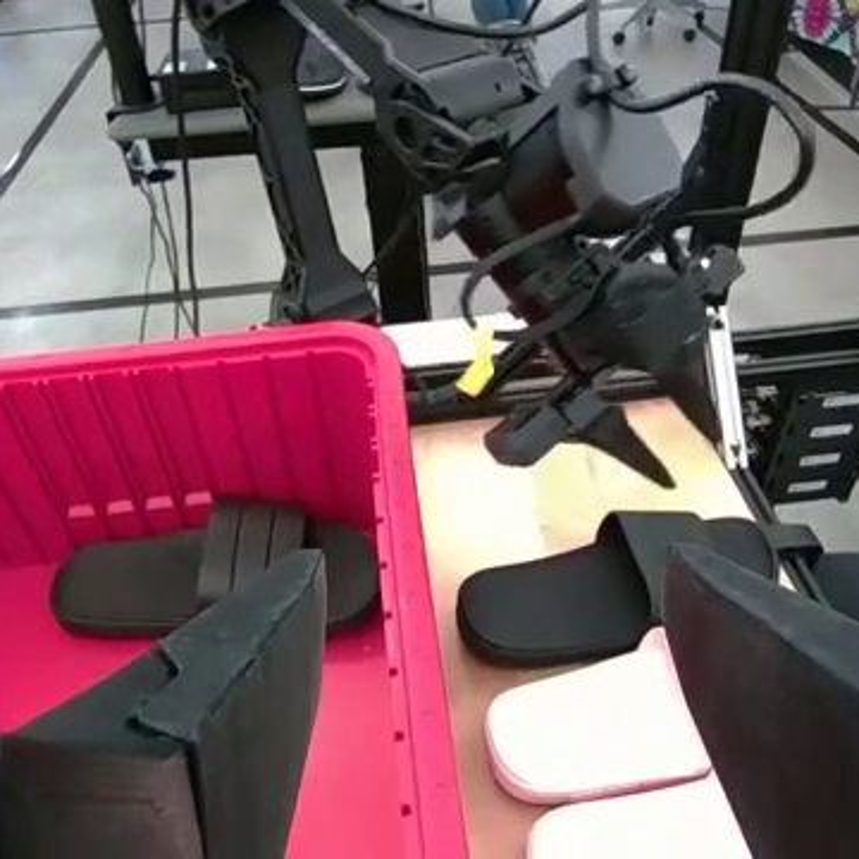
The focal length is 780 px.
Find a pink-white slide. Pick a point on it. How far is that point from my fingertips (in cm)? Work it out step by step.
Where the fingertips would meet: at (495, 572), depth ~ 11.0 cm
Pink-white slide: at (590, 728), depth ~ 50.1 cm
Forward = object depth - fingertip depth = 50.1 - 11.0 = 39.1 cm
Right of the fingertips ~ 9.8 cm
Down from the fingertips ~ 17.1 cm
Straight-line distance = sqrt(forward**2 + right**2 + down**2) = sqrt(39.1**2 + 9.8**2 + 17.1**2) = 43.8 cm
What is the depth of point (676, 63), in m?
4.222
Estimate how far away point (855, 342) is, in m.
0.834
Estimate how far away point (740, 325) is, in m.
2.405
